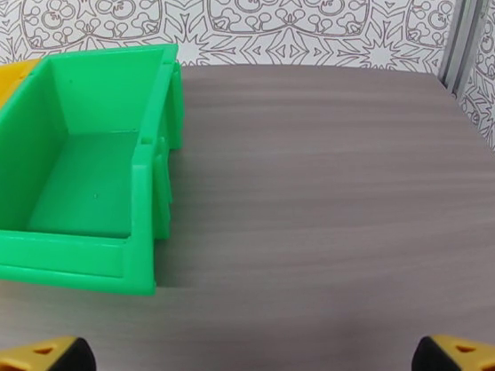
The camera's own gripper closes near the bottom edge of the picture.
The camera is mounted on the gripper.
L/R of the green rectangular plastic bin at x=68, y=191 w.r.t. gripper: left
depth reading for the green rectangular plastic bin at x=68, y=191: 25.4 centimeters
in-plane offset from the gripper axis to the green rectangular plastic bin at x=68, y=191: 14.6 centimeters left, 4.0 centimeters down
